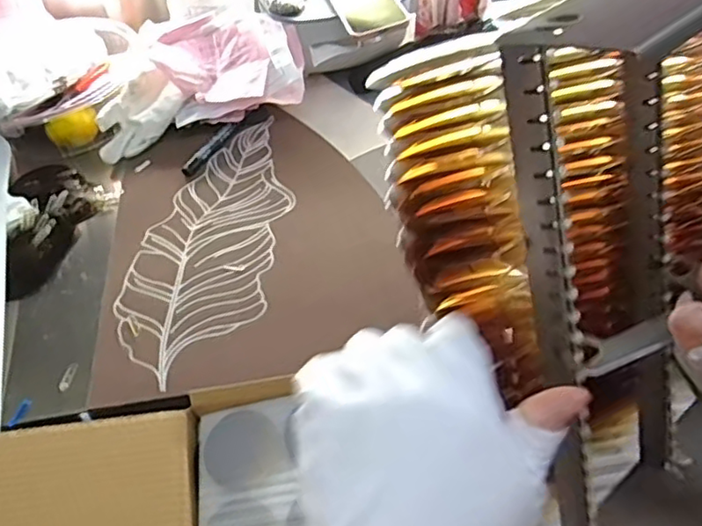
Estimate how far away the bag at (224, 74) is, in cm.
81.7
